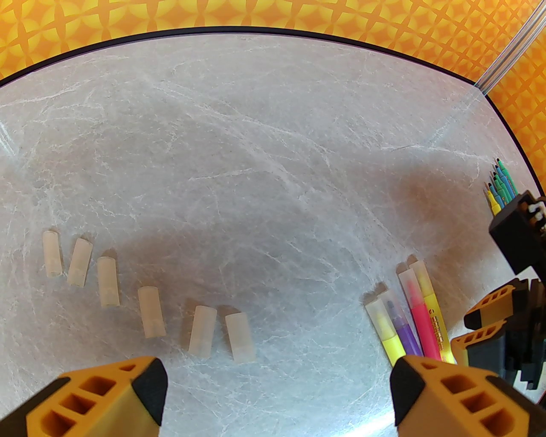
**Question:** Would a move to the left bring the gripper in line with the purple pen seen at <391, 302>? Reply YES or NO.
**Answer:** NO

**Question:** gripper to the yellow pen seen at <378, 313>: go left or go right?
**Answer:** I'd say right.

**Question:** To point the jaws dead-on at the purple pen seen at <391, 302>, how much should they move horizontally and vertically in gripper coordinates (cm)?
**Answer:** It's 11.1 centimeters right and 7.4 centimeters down in the gripper's frame.

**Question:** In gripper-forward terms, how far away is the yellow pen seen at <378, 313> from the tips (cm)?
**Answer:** About 9.8 centimeters along the axis.

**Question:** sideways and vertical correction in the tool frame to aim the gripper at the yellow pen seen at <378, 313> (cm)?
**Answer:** Shift 9.7 centimeters right and 7.9 centimeters down.

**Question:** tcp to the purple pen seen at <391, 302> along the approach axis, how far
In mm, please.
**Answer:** 104 millimeters more.

